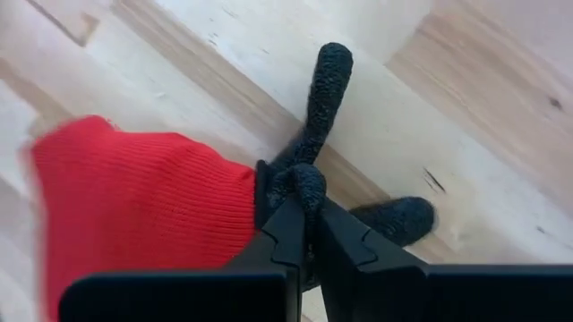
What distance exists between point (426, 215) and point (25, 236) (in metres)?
0.213

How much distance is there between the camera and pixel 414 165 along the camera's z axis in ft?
0.430

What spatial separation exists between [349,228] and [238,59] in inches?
3.94

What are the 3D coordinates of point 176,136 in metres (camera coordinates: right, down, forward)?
(-0.054, -0.012, 0.145)

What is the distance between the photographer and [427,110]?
0.129 m

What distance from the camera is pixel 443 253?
0.131 metres

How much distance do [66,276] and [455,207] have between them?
20.1 cm

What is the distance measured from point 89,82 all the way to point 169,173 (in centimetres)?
7.0

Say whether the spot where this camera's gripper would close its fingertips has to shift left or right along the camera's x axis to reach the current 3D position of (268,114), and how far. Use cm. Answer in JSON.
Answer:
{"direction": "left", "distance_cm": 1.9}

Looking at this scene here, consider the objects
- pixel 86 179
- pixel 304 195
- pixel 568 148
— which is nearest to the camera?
pixel 304 195

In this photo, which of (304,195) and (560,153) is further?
(560,153)

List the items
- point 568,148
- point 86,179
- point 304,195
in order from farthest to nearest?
1. point 86,179
2. point 568,148
3. point 304,195

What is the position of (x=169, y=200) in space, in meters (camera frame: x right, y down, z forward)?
(-0.055, 0.019, 0.139)

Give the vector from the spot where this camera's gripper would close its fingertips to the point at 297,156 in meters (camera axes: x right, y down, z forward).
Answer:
(-0.005, -0.020, 0.019)

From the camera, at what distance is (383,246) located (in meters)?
0.068

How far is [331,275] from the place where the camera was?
0.080 metres

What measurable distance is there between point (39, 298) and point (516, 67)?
0.270 m

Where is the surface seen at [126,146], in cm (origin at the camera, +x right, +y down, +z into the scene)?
(-7.9, -0.7, 14.4)

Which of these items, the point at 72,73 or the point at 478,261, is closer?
the point at 478,261

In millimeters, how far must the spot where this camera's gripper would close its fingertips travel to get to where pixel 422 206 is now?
50

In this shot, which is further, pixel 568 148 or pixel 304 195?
pixel 568 148

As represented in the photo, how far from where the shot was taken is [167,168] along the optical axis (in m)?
0.139

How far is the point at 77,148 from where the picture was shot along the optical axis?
0.488 feet

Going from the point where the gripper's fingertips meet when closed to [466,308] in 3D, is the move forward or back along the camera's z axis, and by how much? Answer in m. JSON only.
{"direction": "back", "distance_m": 0.073}

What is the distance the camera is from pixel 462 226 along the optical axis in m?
0.130

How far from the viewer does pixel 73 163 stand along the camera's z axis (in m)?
0.148
